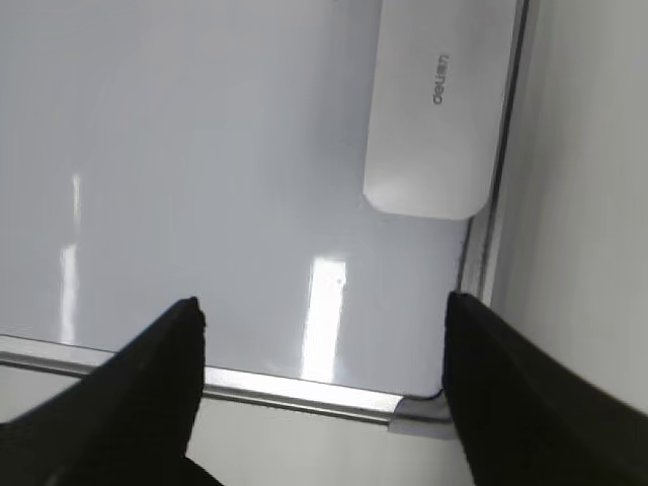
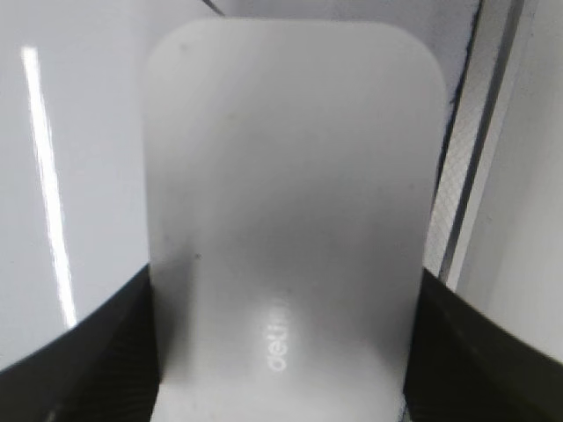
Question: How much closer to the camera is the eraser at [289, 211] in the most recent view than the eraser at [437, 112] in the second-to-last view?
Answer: 15.0 cm

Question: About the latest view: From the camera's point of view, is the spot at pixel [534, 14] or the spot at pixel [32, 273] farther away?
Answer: The spot at pixel [32, 273]

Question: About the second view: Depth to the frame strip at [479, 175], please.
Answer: 16.6 cm

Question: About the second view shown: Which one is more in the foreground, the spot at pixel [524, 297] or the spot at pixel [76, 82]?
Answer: The spot at pixel [76, 82]

